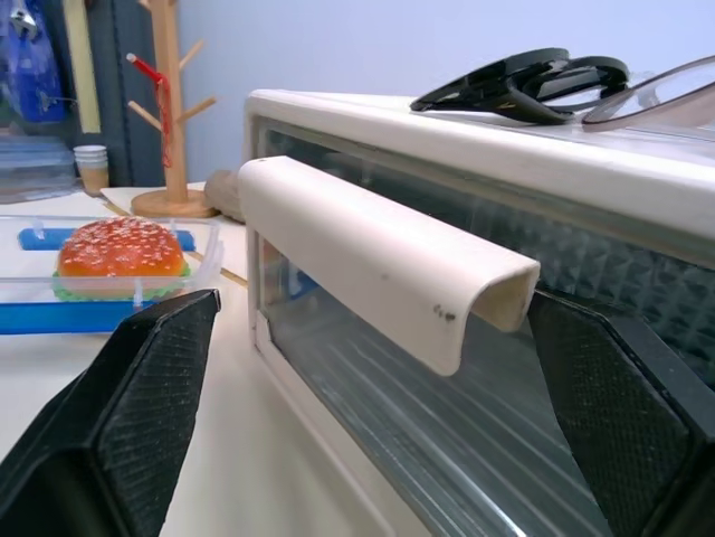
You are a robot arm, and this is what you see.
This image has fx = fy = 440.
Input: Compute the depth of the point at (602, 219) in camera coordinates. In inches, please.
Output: 4.2 in
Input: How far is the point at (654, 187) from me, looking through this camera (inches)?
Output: 3.7 in
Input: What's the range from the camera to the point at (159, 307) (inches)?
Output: 3.3 in
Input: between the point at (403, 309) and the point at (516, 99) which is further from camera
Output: The point at (516, 99)
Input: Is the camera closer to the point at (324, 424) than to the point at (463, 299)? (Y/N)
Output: N
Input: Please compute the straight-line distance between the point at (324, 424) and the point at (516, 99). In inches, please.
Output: 6.6 in
